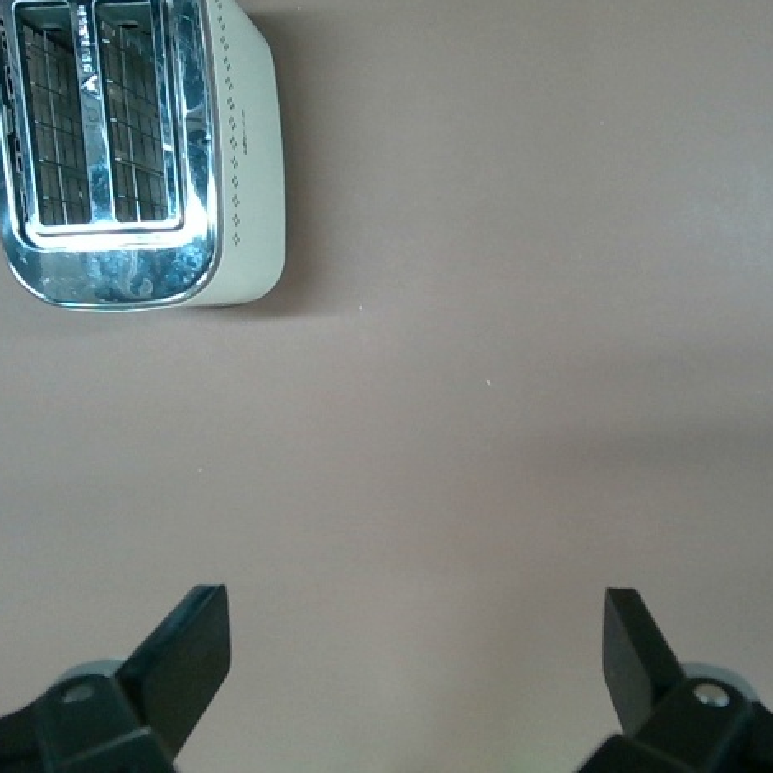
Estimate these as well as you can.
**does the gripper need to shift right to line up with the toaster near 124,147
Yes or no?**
no

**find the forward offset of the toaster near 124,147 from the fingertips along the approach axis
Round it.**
11 in

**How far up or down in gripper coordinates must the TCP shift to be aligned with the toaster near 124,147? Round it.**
up 8 in

